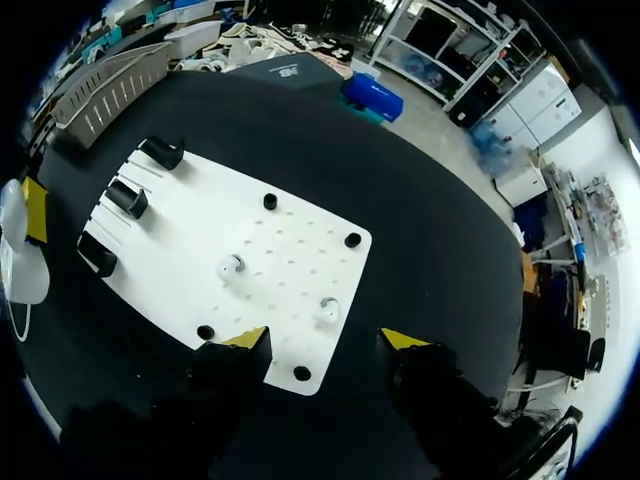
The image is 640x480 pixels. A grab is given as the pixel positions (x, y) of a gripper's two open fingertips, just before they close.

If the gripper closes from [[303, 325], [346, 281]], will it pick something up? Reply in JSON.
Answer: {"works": true}

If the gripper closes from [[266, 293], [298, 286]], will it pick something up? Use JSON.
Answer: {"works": false, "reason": "misses"}

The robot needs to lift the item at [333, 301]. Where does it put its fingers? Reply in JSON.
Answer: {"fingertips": [[310, 311], [345, 304]]}

